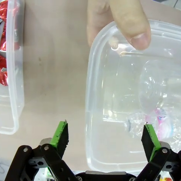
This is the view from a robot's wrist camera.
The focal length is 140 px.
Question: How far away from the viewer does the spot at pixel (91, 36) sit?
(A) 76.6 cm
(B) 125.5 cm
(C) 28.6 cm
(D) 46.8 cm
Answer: (C) 28.6 cm

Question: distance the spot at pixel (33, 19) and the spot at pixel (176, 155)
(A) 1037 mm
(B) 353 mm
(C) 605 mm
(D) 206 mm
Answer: (B) 353 mm

